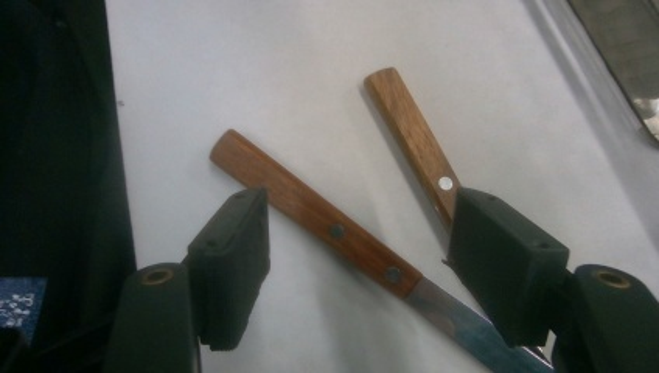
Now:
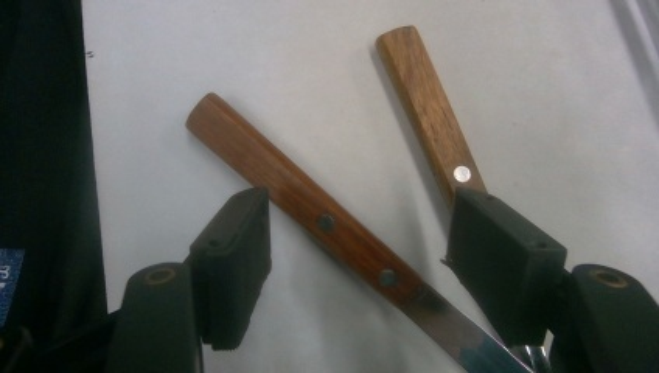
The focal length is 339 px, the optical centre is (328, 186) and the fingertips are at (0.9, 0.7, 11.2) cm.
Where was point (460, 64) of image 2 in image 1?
[434, 96]
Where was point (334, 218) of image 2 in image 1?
[343, 226]
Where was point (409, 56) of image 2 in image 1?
[393, 91]
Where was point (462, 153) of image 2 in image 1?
[443, 166]
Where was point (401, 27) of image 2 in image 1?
[384, 69]
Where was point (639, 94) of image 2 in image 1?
[578, 111]
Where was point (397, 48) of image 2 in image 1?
[382, 86]
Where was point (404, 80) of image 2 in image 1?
[391, 110]
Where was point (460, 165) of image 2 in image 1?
[443, 176]
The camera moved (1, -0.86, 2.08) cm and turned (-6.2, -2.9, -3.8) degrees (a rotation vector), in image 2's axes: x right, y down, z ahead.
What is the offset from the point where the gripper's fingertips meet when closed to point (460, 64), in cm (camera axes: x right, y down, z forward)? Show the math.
Same point in image 1: (434, 96)
Lens distortion: small
Corrected for the turn = (434, 96) rotated by (6.2, 2.9, 3.8) degrees = (465, 62)
Shift in x = 465 − 460 = 5 px, too small to triangulate
Estimated depth ≈ 13.8 cm
Right of the camera = (x − centre x) × depth ÷ focal length = (460 − 328) × 13.8 ÷ 339 = 5.4 cm
Down from the camera = (y − centre y) × depth ÷ focal length = (64 − 186) × 13.8 ÷ 339 = -5.0 cm
From the fingertips = (right, down, depth) − fingertips = (5.4, -5.0, 13.8) − (0.9, 0.7, 11.2) = (4.5, -5.7, 2.6) cm
Between the fingers? no
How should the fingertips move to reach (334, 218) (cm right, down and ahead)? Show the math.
Same point in image 1: (343, 226)
Lens distortion: small
Corrected for the turn = (343, 226) rotated by (6.2, 2.9, 3.8) degrees = (359, 191)
Shift in y = 191 − 218 = -27 px
Pixels from centre = 191 − 186 = 5 px
Depth = (focal length × move down − pixels from centre × move ahead) ÷ shift = (339 × (-0.86) − 5 × 2.08) ÷ (-27) = (-291.54 − 10.4) ÷ (-27) = -301.94 ÷ (-27) = 11.2 cm
Right of the camera = (x − centre x) × depth ÷ focal length = (334 − 328) × 11.2 ÷ 339 = 0.2 cm
Down from the camera = (y − centre y) × depth ÷ focal length = (218 − 186) × 11.2 ÷ 339 = 1.1 cm
From the fingertips = (right, down, depth) − fingertips = (0.2, 1.1, 11.2) − (0.9, 0.7, 11.2) = (-0.7, 0.4, 0.0) cm
Between the fingers? yes
